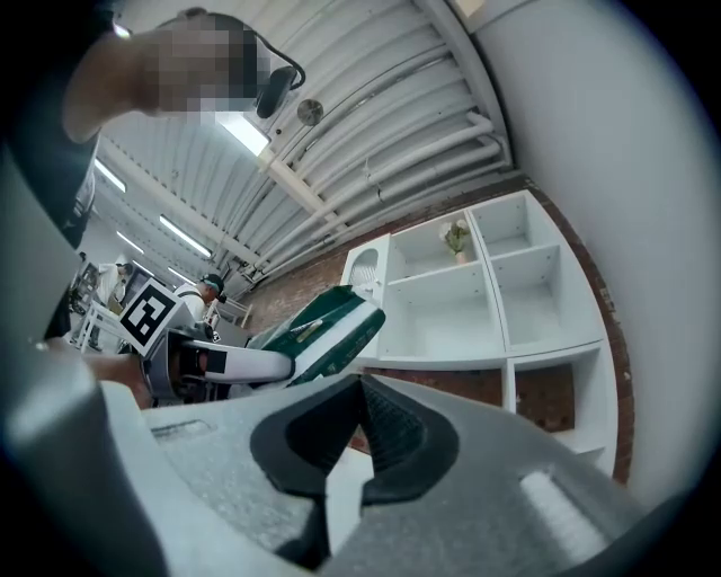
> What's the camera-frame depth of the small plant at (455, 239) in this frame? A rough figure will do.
0.7 meters.
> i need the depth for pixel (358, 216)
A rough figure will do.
1.6 meters.
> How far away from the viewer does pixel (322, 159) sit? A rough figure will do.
1.4 meters.
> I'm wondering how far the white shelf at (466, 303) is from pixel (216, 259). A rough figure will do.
5.0 meters.
